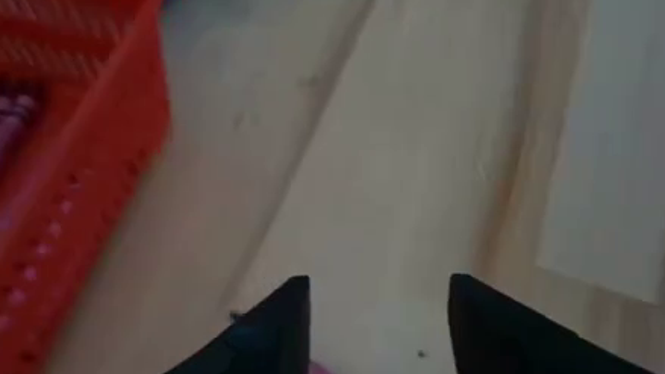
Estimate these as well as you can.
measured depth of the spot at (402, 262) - 7 inches
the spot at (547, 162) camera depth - 7 inches
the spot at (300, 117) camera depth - 8 inches
